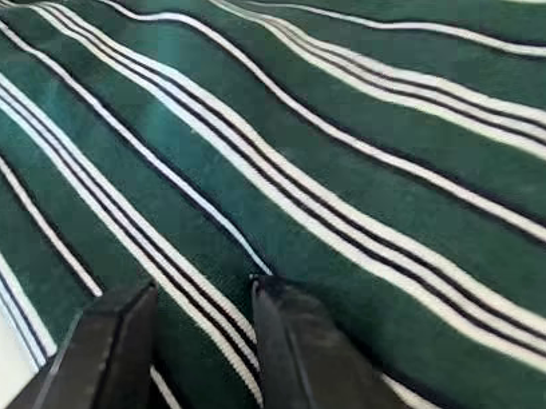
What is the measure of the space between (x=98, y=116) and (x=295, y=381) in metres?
0.11

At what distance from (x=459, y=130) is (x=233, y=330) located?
73 mm

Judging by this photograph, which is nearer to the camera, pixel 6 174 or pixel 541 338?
pixel 541 338

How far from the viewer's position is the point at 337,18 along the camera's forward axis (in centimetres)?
14.9

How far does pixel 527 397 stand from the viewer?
0.08m

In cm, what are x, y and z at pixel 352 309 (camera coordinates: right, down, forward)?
(1.7, 2.3, 9.0)

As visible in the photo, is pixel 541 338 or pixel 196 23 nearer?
pixel 541 338

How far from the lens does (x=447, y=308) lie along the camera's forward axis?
8.6 centimetres

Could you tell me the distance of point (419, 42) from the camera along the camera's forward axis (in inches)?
5.17

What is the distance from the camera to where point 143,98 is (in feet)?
0.44

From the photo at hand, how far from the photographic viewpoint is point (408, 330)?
0.279 ft

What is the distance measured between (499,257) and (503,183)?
18 mm

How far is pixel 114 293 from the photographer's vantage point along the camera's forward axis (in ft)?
0.26

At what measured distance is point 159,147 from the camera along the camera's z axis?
0.12 meters

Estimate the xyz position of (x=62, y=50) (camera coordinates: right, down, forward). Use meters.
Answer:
(-0.081, -0.059, 0.152)
